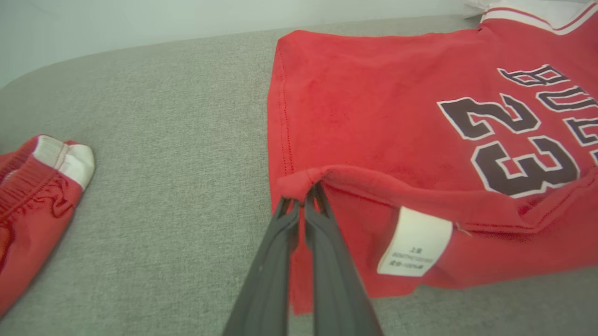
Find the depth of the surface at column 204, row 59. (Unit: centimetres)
24.0 cm
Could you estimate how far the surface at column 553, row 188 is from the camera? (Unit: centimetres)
14.7 cm
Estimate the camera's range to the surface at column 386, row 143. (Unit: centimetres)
16.9 cm
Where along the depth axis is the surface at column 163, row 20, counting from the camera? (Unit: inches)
14.0 in
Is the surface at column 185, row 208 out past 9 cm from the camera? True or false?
true
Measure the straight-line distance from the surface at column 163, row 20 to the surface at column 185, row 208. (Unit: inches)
14.8 in
